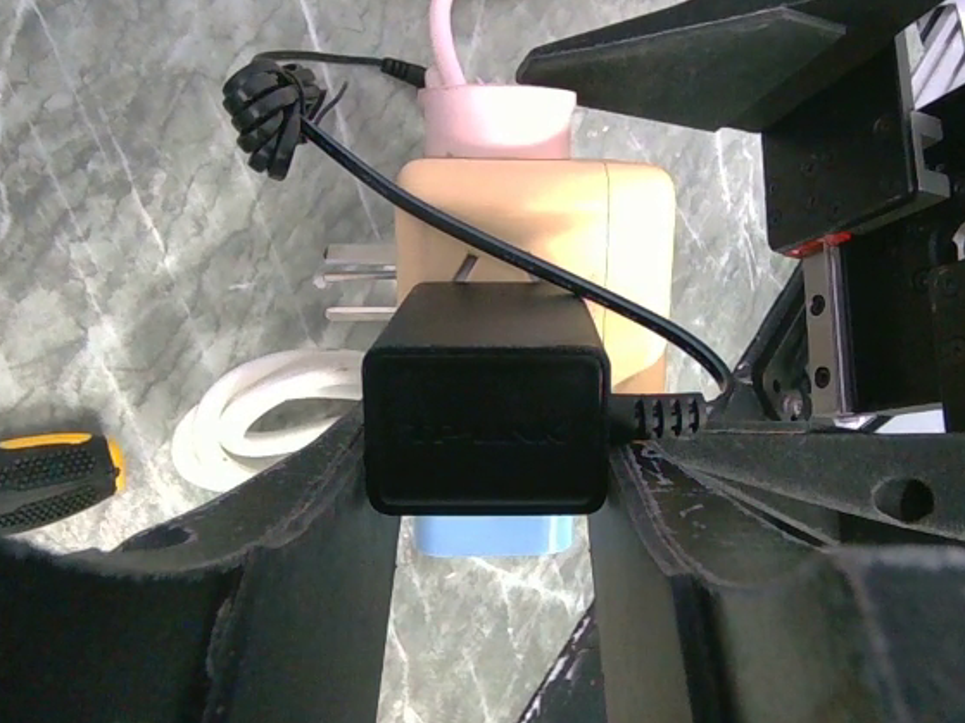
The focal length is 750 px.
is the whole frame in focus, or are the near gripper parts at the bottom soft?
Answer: The near gripper parts along the bottom are soft, while the middle of the frame is clearer.
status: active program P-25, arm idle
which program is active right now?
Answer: The active program is P-25.
Now find how far the blue plug @ column 492, row 539 is from the black plug @ column 489, row 399.
Answer: 7.0 cm
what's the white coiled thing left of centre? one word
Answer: Cable
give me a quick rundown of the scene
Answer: A gripper is holding a black power adapter over a grey marbled surface, with its black cord running up to the left. Behind the adapter are an orange-beige block-shaped adapter, a pink plug and a light blue piece. A white coiled cable and a black and yellow handle lie to the left.
